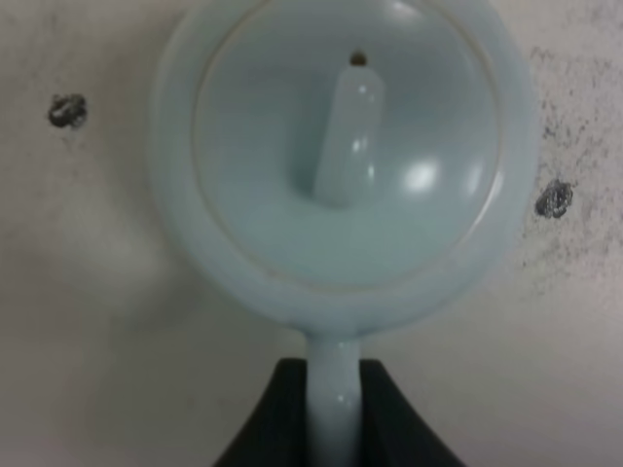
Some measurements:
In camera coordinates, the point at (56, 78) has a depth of 17.4 cm.
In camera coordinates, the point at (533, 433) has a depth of 18.5 cm.
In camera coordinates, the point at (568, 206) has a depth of 17.9 cm.
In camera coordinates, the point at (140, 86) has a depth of 17.3 cm.
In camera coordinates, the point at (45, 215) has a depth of 17.8 cm.
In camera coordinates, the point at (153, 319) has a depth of 18.0 cm.
